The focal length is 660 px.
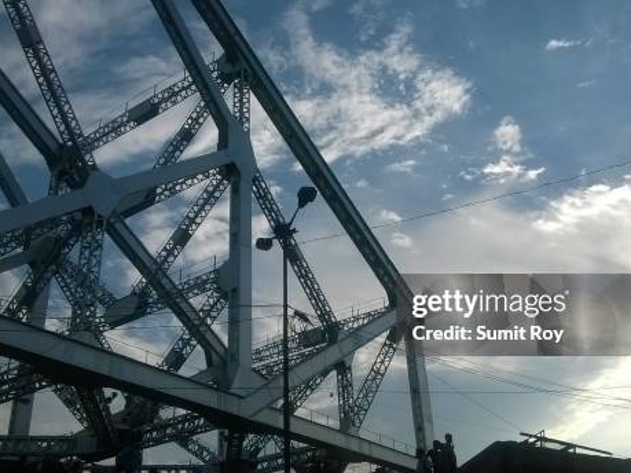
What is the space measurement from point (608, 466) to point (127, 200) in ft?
81.8

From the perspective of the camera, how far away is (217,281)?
3096cm

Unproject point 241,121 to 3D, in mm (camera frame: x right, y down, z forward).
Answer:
(-3853, -5959, 34248)

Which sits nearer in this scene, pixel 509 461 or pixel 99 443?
pixel 509 461

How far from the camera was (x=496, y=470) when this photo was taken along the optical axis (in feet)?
57.4

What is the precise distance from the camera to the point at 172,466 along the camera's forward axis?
39.1 metres

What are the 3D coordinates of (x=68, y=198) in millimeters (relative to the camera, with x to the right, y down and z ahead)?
(-9442, -1443, 25226)

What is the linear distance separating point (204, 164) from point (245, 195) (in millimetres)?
2839

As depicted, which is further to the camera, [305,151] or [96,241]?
[305,151]

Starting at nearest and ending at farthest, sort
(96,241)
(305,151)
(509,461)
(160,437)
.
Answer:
(509,461)
(96,241)
(160,437)
(305,151)

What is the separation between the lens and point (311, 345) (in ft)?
131

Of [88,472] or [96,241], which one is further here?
[88,472]

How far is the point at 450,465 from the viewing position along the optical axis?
16102 millimetres

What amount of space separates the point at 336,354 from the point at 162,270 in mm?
10941

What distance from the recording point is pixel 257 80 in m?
36.0

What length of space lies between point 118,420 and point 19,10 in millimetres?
18707

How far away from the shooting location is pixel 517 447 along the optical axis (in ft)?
57.0

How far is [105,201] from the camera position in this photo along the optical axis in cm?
2689

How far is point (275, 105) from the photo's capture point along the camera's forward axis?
37.0 meters

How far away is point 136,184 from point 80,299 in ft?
17.7

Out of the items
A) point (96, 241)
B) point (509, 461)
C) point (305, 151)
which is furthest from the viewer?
point (305, 151)

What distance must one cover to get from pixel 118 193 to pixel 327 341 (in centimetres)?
1690

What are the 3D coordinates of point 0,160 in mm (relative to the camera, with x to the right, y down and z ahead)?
(-15892, -3853, 33398)
